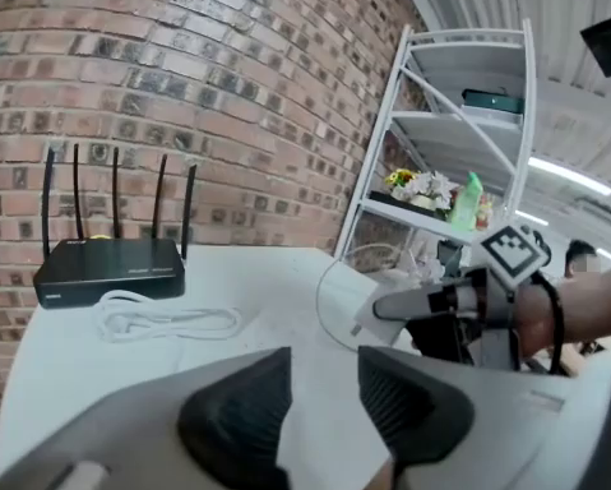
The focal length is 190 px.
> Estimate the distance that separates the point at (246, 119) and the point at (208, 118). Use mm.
104
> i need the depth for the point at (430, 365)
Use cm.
5.1
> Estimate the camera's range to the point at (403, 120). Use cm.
71.2
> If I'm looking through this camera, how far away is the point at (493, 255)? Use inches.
5.4
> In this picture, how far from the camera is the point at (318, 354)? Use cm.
25.9
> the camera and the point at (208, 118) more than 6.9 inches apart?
yes
